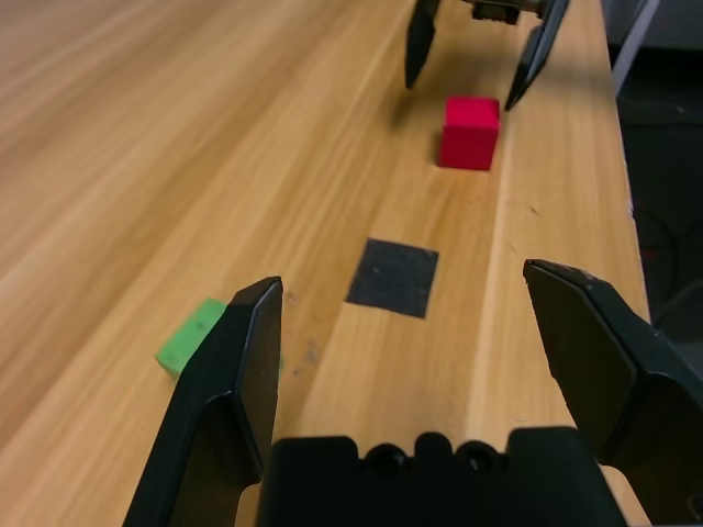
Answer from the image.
If this photo were flipped vertically, which side of the green block seen at (x=174, y=356) would the red block seen at (x=472, y=118) appear on, left or right?
Right.
Which would a tape measure from the camera show a bigger reading for, the red block seen at (x=472, y=118) or the green block seen at (x=174, y=356)?
The red block.
Of the red block seen at (x=472, y=118) or the green block seen at (x=174, y=356), which would a right-moving sweep hit last?
The red block.
If the green block seen at (x=174, y=356) and the red block seen at (x=472, y=118) were lined up directly in front of the lens without changing how far each is from it, which would stay fully visible, the red block seen at (x=472, y=118) or the green block seen at (x=174, y=356)?
The green block.
